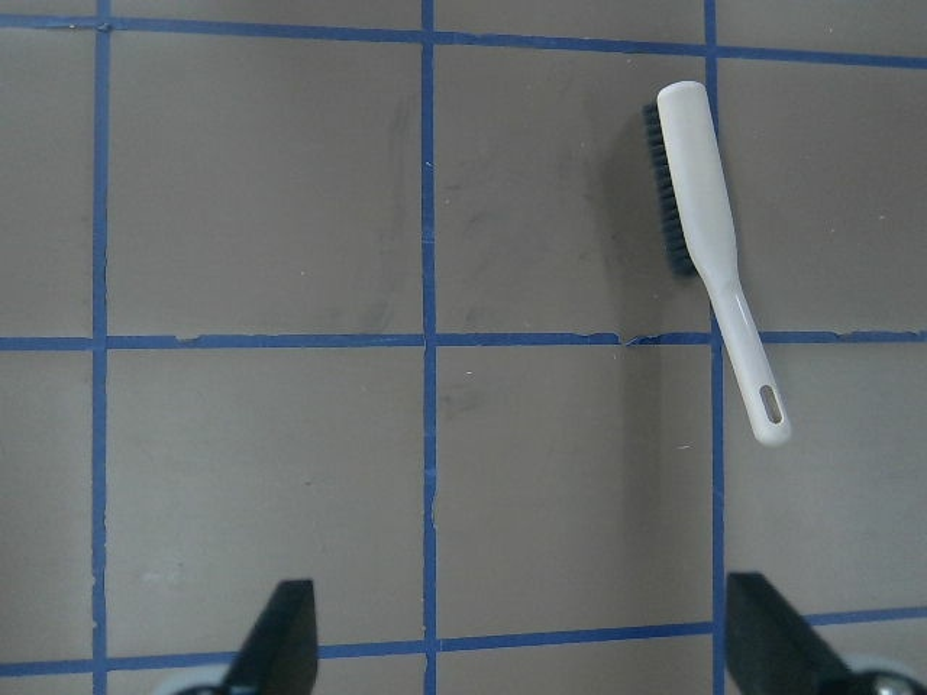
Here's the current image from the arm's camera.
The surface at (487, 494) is 0.0 cm above the work surface.
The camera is 52.7 cm above the work surface.
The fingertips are 36.9 cm off the work surface.
